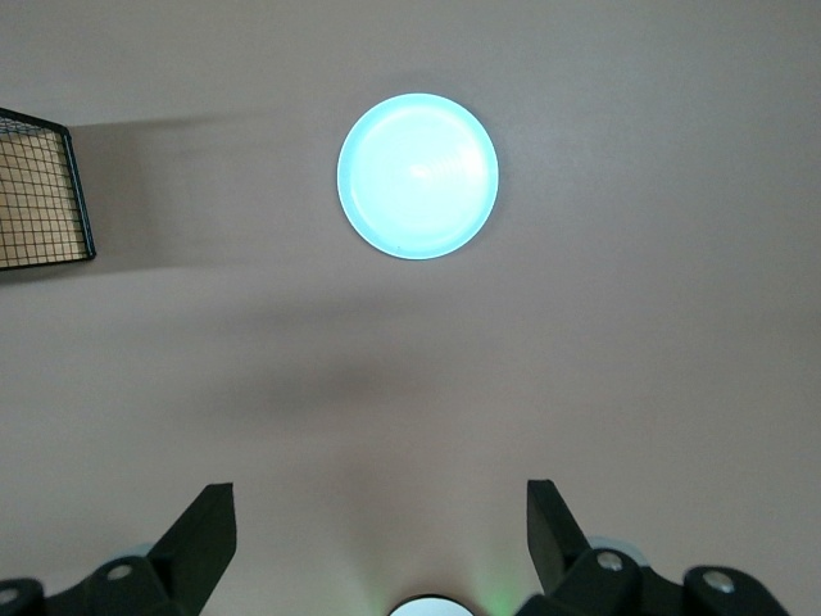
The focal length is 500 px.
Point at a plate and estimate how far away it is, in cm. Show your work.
Location: (417, 172)
Edges: (418, 94), (418, 258)
Size in pixels = 258 - 94 = 164 px
Physical size ~ 18.7 cm
Distance from the camera = focal length * physical size / size in pixels = 500 * 18.7 / 164 = 57.0 cm
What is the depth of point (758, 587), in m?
0.10
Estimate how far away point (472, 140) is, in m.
0.57
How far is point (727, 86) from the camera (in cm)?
55.6
